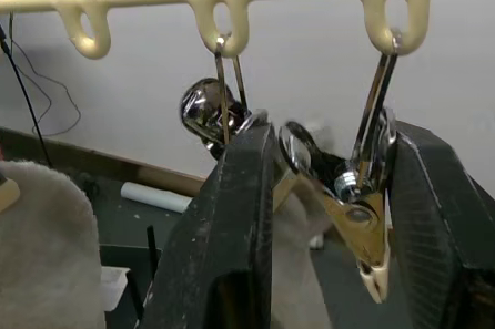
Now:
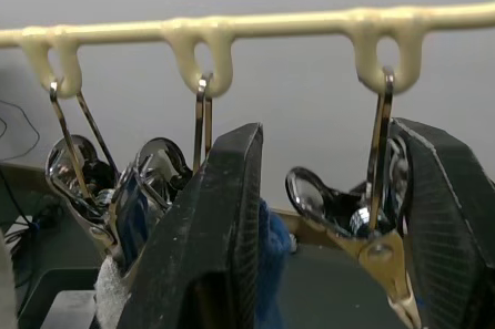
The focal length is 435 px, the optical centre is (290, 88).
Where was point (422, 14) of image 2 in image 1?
moved
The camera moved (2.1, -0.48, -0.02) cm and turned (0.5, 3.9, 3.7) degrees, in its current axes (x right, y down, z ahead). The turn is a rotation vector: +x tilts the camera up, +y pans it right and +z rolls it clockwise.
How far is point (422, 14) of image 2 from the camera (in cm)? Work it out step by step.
Match in image 1: it moved, so can't triangulate
Depth ≈ 11.4 cm
